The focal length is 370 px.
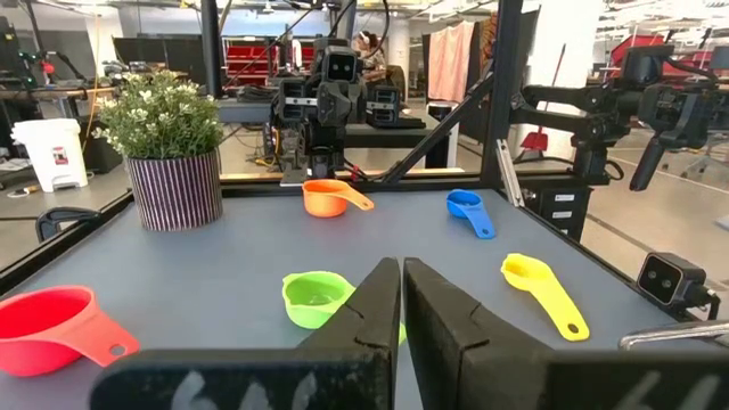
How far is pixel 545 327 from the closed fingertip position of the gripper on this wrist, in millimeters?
324

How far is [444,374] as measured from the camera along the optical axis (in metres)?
0.07

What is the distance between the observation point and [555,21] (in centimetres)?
365.0

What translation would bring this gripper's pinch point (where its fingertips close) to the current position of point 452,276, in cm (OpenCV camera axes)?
(9.5, 6.5, 34.6)

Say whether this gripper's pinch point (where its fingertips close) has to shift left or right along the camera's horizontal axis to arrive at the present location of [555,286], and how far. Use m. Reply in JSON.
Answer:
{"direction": "right", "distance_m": 0.193}

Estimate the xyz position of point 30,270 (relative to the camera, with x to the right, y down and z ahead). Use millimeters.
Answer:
(-418, 77, 453)

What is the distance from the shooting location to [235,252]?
510 millimetres

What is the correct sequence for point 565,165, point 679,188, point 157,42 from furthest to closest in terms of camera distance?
point 157,42
point 679,188
point 565,165

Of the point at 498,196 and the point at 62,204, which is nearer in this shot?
the point at 498,196

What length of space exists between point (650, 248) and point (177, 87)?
286.4 centimetres

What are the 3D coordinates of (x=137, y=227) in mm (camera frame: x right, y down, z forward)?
(-368, 30, 585)

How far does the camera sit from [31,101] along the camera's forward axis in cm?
358.1

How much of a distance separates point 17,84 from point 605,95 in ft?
15.41

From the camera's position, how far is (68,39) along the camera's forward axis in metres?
3.97

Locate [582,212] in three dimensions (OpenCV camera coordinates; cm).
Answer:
(48.2, 0.9, 82.2)

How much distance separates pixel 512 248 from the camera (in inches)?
20.71

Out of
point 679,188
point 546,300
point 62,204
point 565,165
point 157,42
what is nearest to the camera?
point 546,300

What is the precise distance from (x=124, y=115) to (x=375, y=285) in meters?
0.56

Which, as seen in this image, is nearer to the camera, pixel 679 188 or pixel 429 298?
pixel 429 298

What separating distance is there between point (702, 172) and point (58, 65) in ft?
22.34

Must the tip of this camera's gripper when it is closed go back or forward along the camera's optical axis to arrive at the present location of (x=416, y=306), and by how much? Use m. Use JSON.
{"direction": "back", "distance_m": 0.024}

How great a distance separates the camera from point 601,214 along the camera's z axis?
114.90 inches

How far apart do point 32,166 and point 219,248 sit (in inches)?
165.55

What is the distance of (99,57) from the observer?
4215 millimetres

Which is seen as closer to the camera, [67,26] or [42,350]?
[42,350]

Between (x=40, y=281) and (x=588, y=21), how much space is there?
4.58m

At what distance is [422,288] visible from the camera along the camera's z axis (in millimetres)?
83
